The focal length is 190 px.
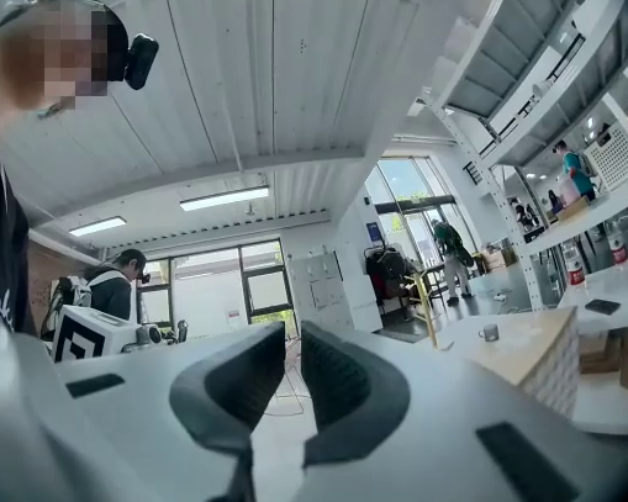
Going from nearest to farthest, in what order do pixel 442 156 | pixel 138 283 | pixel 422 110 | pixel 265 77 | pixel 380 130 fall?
pixel 265 77
pixel 380 130
pixel 138 283
pixel 422 110
pixel 442 156

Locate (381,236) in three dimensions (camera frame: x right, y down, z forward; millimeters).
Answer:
(1627, -336, 4366)

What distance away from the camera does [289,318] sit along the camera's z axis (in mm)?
3768

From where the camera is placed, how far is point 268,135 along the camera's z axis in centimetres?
184.0

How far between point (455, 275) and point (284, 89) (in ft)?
13.963

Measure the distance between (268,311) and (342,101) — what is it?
3.782m

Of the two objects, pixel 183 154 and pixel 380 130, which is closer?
pixel 183 154

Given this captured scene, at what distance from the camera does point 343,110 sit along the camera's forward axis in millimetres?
1773

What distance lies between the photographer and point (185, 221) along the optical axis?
9.878ft

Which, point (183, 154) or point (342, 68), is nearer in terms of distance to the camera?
point (342, 68)

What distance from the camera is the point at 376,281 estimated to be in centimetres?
364.1

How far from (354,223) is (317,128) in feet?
8.838

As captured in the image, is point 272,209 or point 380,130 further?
point 272,209

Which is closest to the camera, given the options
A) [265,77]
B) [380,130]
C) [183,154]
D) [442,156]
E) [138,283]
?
[265,77]

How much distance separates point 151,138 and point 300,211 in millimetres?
3016

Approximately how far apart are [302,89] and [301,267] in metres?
2.689

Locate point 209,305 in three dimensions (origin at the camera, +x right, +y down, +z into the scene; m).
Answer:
(-2.168, 1.187, 3.495)

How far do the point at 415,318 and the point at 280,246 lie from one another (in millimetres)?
3031

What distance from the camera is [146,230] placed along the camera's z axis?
282.2 centimetres

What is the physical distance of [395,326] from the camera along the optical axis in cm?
307.9

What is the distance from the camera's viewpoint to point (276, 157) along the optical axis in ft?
6.972

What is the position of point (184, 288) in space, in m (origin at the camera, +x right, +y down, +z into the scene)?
(-2.792, 0.870, 3.476)

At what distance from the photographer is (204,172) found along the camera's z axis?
1886 mm
